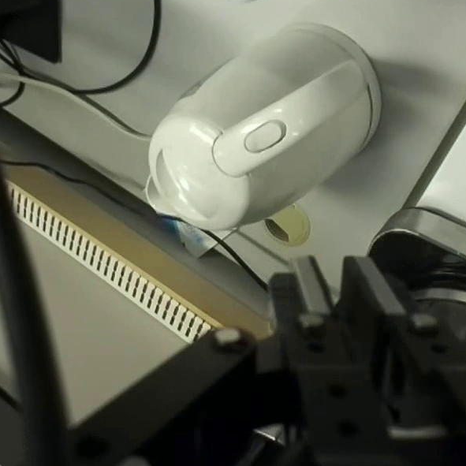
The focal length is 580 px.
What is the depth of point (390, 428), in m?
0.091
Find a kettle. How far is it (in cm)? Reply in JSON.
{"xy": [265, 128], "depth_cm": 43.0}
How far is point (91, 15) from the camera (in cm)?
78.7
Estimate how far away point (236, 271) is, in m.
0.848
